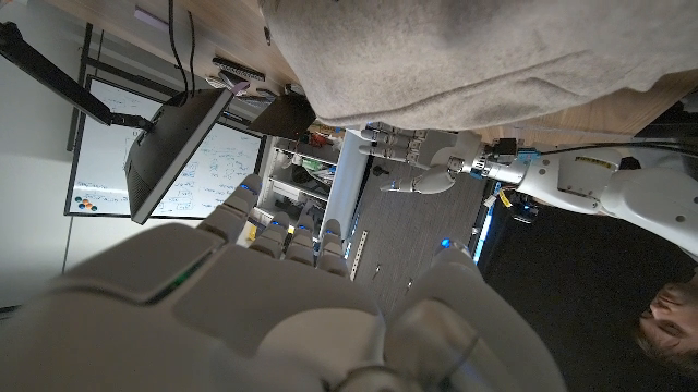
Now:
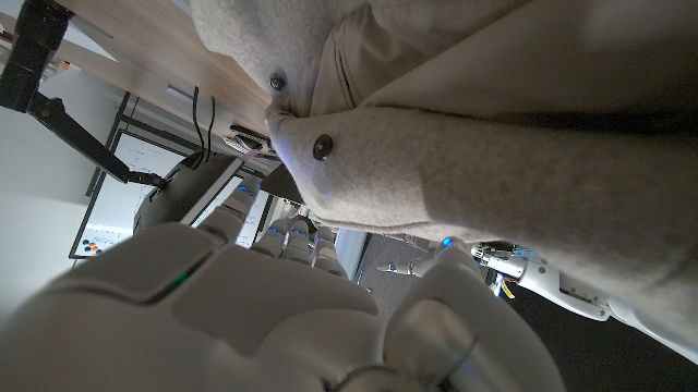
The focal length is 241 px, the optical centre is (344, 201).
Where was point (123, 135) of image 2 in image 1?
[94, 82]
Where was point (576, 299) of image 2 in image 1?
[571, 195]
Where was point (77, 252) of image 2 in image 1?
[72, 209]
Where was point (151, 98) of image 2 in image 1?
[117, 30]
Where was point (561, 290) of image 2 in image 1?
[558, 188]
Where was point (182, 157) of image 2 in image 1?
[163, 105]
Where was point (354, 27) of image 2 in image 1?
out of view
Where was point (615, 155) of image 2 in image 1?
out of view
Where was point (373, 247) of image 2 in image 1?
[369, 192]
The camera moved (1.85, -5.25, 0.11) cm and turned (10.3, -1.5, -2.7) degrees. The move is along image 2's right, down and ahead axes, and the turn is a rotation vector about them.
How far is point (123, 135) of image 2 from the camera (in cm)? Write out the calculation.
In image 1: (94, 82)
Lens distortion: small, but non-square pixels can throw off triangulation
Estimated depth ≈ 147.5 cm
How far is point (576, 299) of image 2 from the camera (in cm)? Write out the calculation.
In image 1: (571, 195)
Lens distortion: small, but non-square pixels can throw off triangulation
Estimated depth ≈ 32.0 cm
